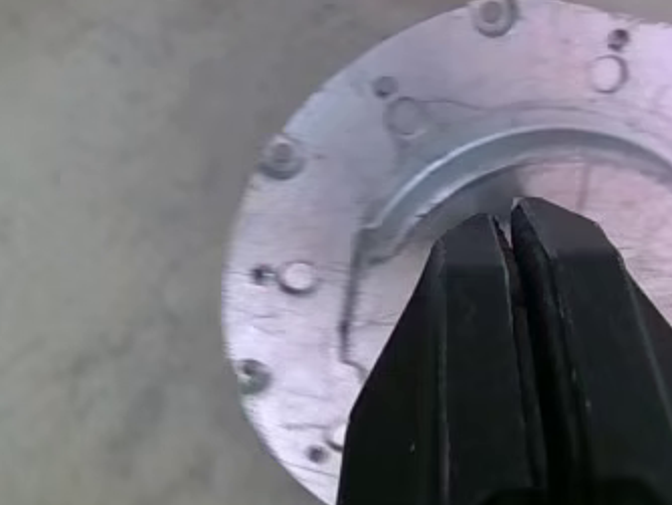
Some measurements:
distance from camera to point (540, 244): 0.077 meters.
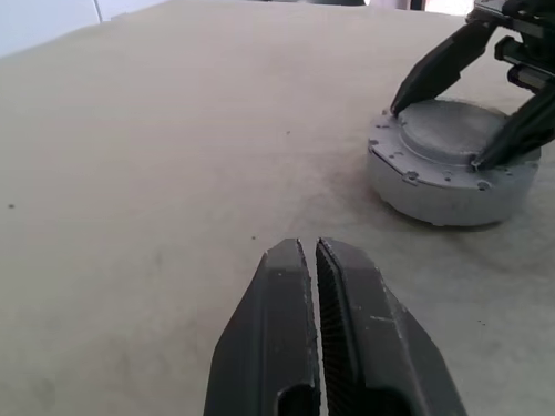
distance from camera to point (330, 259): 0.085 meters.
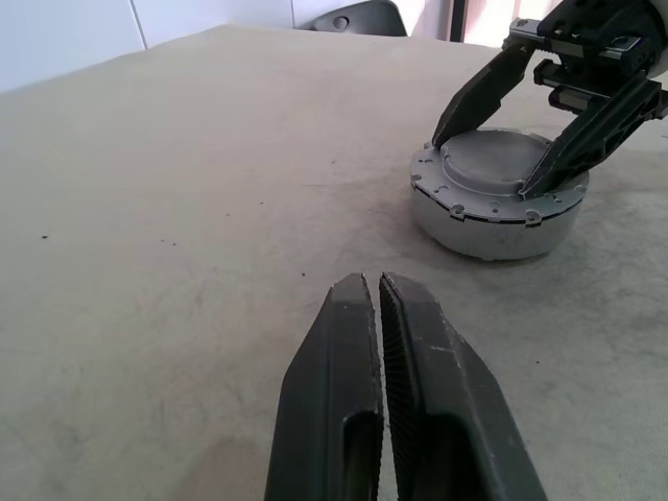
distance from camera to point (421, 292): 0.083 meters.
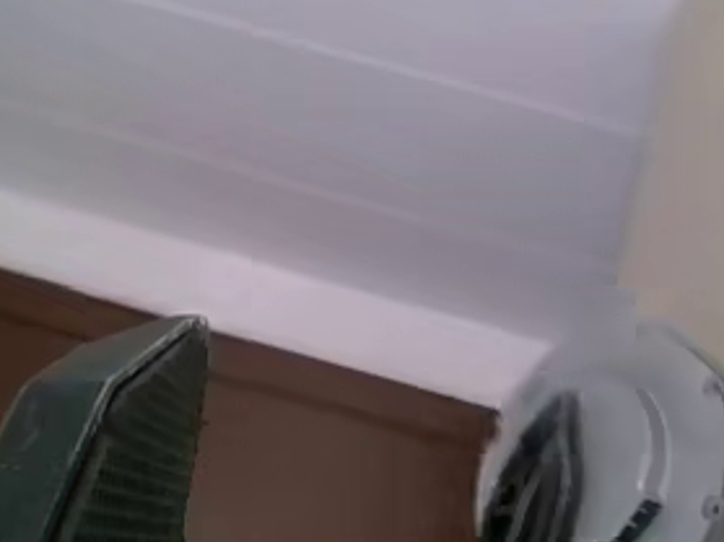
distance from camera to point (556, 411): 0.284 meters.
